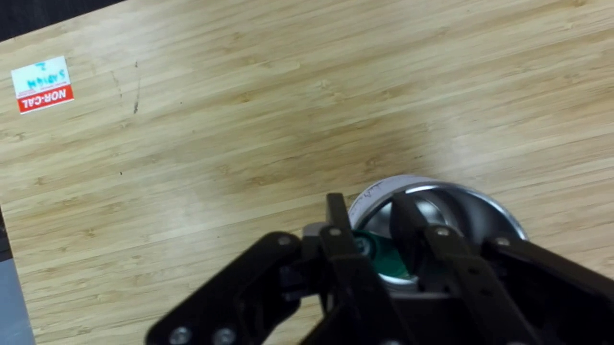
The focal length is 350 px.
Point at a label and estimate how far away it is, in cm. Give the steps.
Pixel: (42, 86)
Opposite edges: (36, 63), (48, 107)
Span in the image = √((48 - 36)² + (107 - 63)²) = 46 px
True span ≈ 3.7 cm
Depth = focal length × true span / span in the image = 350 × 3.7 / 46 = 28.2 cm
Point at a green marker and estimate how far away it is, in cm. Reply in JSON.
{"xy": [388, 260], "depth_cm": 16.2}
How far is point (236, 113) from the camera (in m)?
0.262
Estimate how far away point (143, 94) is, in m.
0.271
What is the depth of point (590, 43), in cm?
23.2
